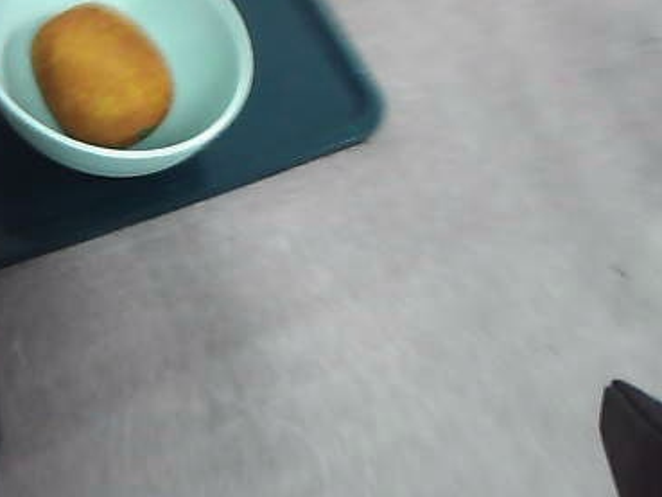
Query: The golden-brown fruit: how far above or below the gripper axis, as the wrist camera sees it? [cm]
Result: up: 0.2 centimetres
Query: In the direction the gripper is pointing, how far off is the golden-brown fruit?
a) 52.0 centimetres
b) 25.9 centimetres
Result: b) 25.9 centimetres
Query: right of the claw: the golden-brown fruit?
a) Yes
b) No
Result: b) No
